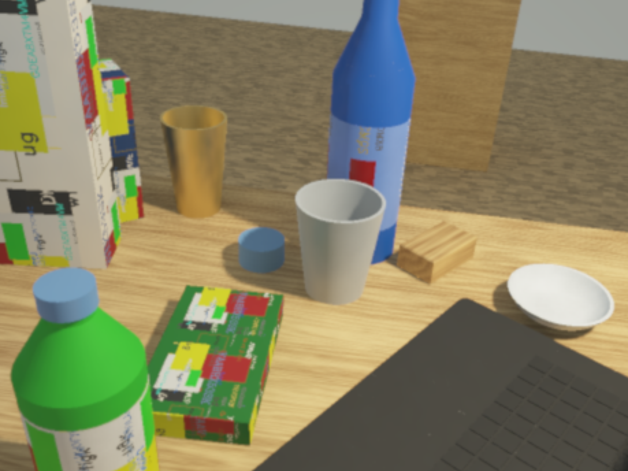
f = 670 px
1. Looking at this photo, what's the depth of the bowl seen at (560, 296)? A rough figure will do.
about 646 mm
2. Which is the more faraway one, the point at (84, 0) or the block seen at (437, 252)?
the block seen at (437, 252)
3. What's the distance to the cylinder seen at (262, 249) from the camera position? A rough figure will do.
about 656 mm
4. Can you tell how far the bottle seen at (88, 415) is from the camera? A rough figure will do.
about 354 mm
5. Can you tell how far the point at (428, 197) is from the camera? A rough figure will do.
about 2811 mm
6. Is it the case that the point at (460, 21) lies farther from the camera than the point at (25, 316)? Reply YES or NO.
YES
